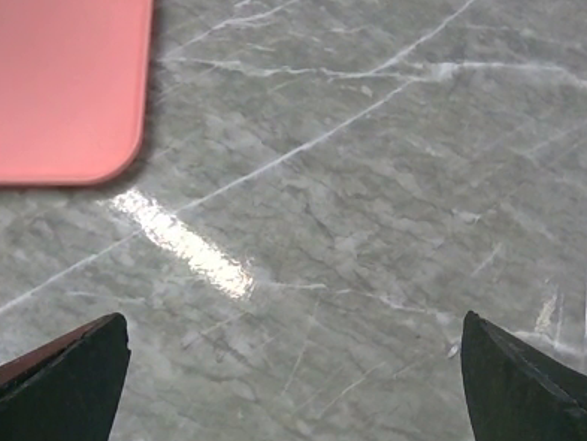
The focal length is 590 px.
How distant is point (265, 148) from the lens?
14.83 inches

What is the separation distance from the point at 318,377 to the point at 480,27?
26.0 centimetres

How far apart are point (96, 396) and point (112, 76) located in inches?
11.99

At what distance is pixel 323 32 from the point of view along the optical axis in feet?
1.332

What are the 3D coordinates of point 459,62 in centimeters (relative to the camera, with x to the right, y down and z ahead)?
(11.2, -10.6, 39.8)

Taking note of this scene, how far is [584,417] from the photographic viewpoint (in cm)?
8.1

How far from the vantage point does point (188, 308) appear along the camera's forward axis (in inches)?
13.50

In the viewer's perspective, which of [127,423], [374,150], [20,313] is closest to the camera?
[127,423]

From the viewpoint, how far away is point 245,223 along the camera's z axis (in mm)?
360

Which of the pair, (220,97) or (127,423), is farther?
(220,97)

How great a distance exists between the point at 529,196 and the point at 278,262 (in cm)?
16.2

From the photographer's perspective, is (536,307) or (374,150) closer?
(536,307)

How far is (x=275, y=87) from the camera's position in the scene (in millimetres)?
392

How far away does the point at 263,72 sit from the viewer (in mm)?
396

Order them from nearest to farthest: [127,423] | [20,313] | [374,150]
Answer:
[127,423], [20,313], [374,150]

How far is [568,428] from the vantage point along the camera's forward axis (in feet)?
0.273

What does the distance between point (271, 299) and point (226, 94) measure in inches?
5.48

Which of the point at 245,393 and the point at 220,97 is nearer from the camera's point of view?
the point at 245,393

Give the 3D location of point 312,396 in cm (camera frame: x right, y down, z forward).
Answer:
(1.1, 9.9, 32.5)

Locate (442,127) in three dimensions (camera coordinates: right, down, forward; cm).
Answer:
(9.7, -6.0, 38.1)

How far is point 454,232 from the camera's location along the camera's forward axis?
1.172 feet

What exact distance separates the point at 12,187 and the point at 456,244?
0.904 ft

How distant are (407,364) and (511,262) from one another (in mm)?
90
